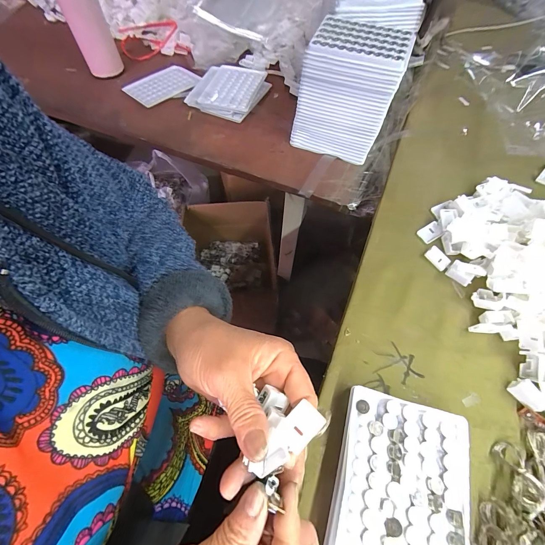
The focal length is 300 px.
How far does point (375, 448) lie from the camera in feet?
0.77

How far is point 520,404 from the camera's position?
27.0cm

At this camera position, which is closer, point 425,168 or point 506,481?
point 506,481

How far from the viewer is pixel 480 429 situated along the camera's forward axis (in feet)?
0.86

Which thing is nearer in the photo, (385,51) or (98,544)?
(98,544)

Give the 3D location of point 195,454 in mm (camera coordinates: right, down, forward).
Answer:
(-89, 209, 341)

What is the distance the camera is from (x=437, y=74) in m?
0.52

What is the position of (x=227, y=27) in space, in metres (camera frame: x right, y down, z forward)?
(-0.089, -0.480, 0.583)

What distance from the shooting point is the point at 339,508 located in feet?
0.72

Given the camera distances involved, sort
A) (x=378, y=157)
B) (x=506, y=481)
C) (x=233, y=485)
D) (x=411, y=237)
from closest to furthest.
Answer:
(x=233, y=485), (x=506, y=481), (x=411, y=237), (x=378, y=157)

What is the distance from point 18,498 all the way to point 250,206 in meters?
0.88

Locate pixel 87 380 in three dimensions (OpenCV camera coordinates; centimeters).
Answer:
(-13.5, 7.9, 21.7)

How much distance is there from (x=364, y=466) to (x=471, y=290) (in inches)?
8.53

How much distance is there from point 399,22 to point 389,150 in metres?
0.16

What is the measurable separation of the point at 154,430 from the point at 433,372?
29.4 cm

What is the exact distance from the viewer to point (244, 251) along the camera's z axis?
1.12m

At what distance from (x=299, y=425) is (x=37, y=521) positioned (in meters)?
0.16

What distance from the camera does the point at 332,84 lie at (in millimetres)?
406

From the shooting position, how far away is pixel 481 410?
271 millimetres

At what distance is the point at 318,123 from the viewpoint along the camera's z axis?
1.510 feet

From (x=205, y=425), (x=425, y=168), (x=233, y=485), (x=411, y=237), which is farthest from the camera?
(x=425, y=168)

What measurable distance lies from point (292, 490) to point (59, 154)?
27.7 cm

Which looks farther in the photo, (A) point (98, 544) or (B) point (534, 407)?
(B) point (534, 407)
